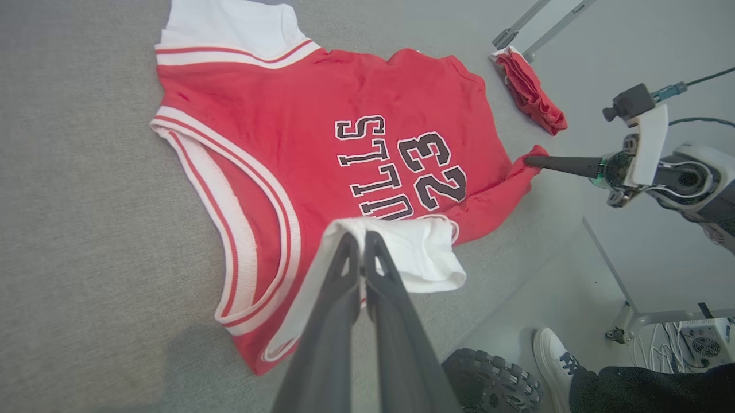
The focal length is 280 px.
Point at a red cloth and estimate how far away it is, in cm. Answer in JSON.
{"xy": [534, 104], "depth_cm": 49.2}
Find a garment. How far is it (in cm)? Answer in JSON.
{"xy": [320, 136], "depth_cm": 25.7}
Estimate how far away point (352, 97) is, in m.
0.292
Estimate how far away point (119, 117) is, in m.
0.187
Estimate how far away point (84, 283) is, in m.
0.151
